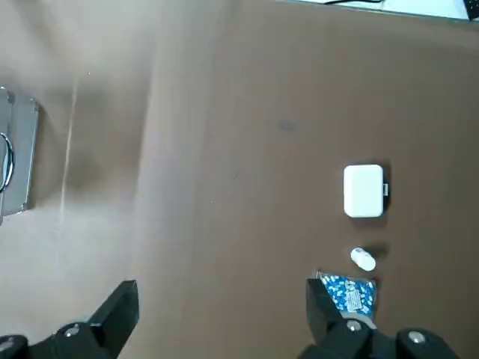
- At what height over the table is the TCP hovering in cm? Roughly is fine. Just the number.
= 48
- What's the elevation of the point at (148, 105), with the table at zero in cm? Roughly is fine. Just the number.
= 0
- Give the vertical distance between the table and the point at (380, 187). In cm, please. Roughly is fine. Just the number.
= 3
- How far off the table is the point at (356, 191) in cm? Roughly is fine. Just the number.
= 3
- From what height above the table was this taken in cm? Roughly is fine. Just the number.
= 63
